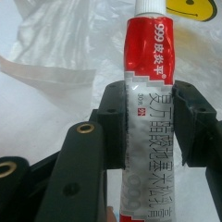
The estimated depth of the red-and-white ointment tube @ (148,92) from the camera is 9.3 centimetres.
The distance from the camera to the surface at (192,105) is 7.8 centimetres.
The surface at (35,11) sits 35.7 centimetres from the camera.
In camera coordinates, the surface at (137,29) has a depth of 9.9 centimetres.
The range from the camera to the surface at (213,119) is 7.3 centimetres.
